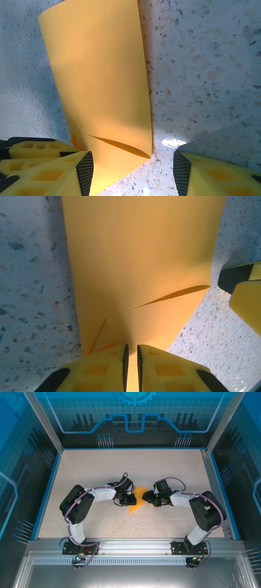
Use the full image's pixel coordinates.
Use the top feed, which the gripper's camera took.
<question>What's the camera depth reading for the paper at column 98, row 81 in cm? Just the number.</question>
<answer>11.4</answer>
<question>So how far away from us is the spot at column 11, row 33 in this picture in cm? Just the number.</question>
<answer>22.4</answer>
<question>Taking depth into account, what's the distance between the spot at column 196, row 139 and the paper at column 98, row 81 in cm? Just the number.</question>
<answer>7.4</answer>
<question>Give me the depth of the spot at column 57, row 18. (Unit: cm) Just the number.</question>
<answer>12.0</answer>
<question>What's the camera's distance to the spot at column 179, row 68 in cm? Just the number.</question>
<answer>7.9</answer>
